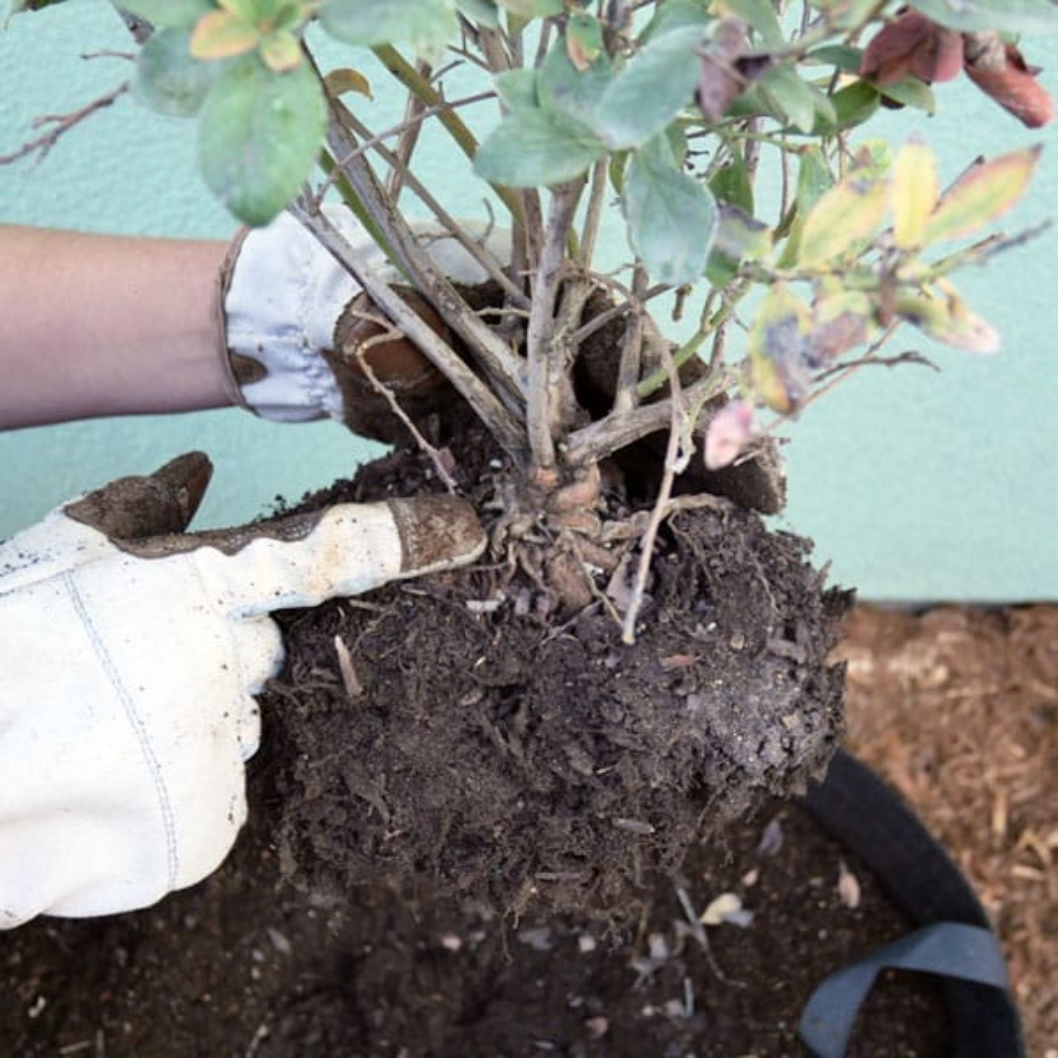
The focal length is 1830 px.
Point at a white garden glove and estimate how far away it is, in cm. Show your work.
Pixel: (309, 314)
Endpoints: (228, 346), (506, 258)
Apparent size = √((506 - 228)² + (346 - 258)²) = 292 px
Physical size ≈ 12.1 cm
Distance from the camera = focal length · physical size / apparent size = 1830 · 12.1 / 292 = 75.8 cm
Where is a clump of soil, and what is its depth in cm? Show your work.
Pixel: (545, 715)
Endpoints: (275, 773), (831, 646)
Apparent size = √((831 - 275)² + (773 - 646)²) = 570 px
Physical size ≈ 21.6 cm
Distance from the camera = focal length · physical size / apparent size = 1830 · 21.6 / 570 = 69.3 cm
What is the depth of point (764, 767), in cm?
68.7
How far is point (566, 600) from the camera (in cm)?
70.0
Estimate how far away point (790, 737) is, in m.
0.690
